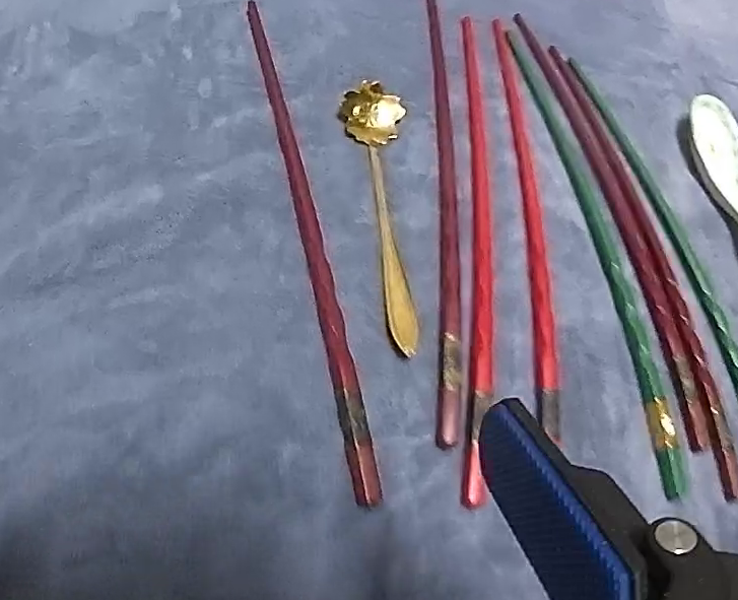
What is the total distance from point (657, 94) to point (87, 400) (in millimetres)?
324

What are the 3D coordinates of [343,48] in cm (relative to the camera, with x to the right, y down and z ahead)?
(-0.9, -12.2, 28.8)

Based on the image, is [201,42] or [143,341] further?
[201,42]

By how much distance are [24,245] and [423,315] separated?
0.157 metres

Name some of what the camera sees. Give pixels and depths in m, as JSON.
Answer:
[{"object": "single dark red stick", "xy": [308, 247], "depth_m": 0.236}, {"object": "blue cloth", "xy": [66, 197], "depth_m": 0.228}, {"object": "white ceramic spoon", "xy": [736, 186], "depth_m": 0.283}, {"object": "gold spoon", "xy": [382, 216], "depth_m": 0.250}]

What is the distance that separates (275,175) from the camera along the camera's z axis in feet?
0.818

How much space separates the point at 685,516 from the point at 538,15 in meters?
0.270

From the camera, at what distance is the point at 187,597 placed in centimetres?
17.8

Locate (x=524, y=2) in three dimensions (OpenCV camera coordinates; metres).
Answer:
(0.099, -0.169, 0.332)

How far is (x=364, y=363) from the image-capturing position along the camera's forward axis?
223 mm

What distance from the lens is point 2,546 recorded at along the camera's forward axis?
0.560 feet

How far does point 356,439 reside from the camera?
207 mm

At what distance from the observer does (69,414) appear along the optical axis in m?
0.195

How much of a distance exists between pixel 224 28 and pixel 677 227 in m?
0.242

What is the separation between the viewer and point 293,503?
198mm

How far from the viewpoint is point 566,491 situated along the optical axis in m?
0.090

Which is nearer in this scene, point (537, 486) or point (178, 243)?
point (537, 486)

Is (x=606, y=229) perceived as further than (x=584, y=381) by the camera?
Yes
